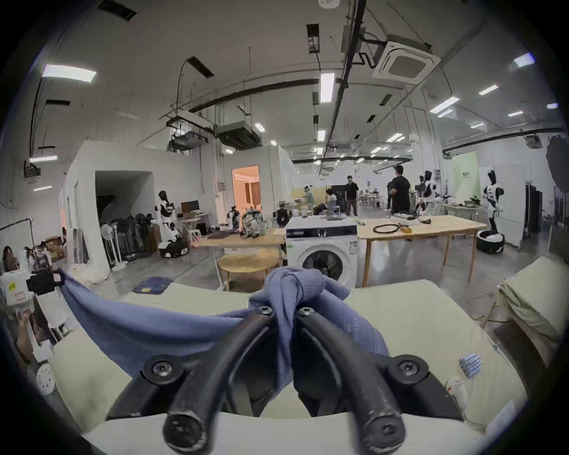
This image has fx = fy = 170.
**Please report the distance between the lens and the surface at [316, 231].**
Roughly 132 cm.

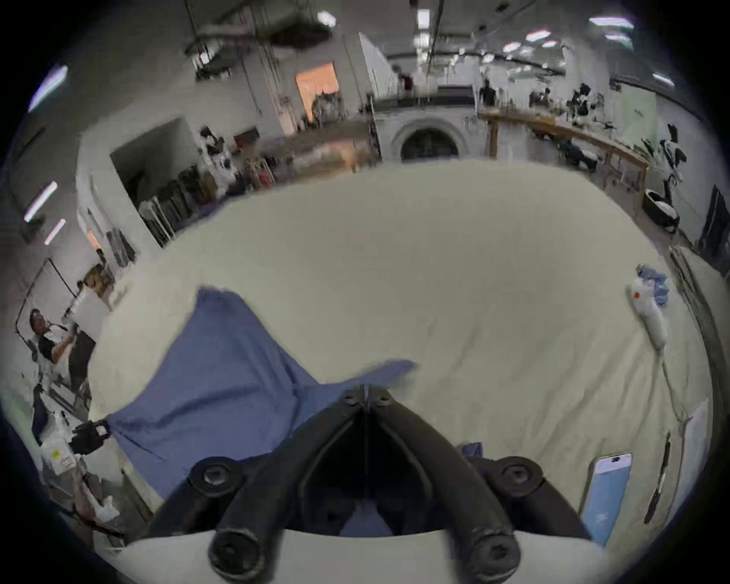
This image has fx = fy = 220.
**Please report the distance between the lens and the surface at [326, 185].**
Roughly 73 cm.

